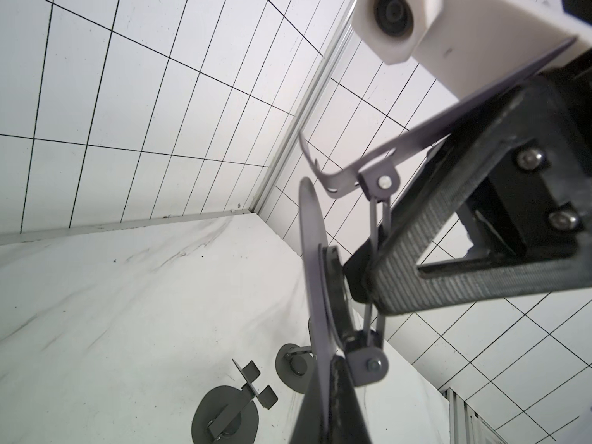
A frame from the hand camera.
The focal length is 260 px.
forward reach from the gripper tips to the black stand located at (226, 416): 12 centimeters
the black stand located at (226, 416) left-right relation to gripper: Left
up-down alignment to the black stand located at (226, 416), tool frame: Down by 25 centimeters
